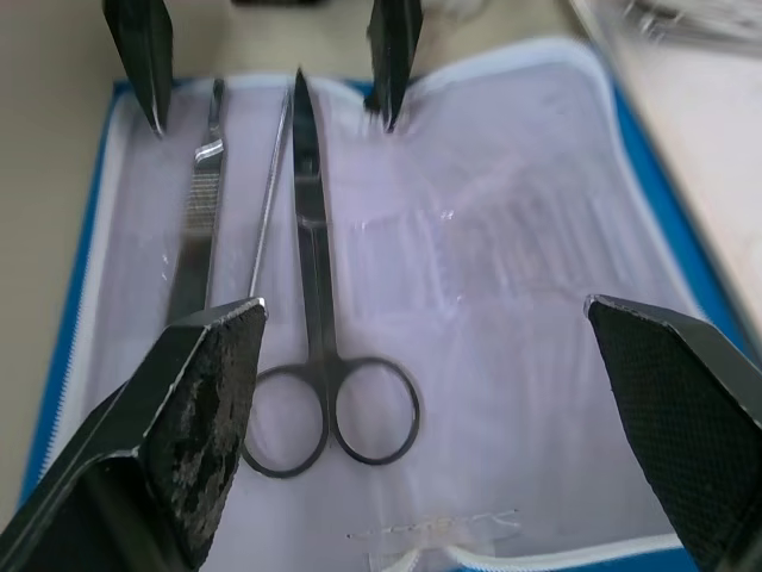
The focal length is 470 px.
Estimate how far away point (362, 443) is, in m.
0.128
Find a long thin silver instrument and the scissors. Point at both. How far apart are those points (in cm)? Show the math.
Long thin silver instrument: pixel (188, 297), depth ≈ 14.1 cm
Scissors: pixel (326, 370), depth ≈ 13.6 cm
Gap across the image ≈ 4.7 cm
Depth gap = 14.1 - 13.6 = 0.5 cm
Total distance = sqrt(gap across the image^2 + depth gap^2) = sqrt(4.7^2 + 0.5^2) = 4.7 cm
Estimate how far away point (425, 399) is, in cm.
13.5
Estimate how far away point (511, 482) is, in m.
0.127
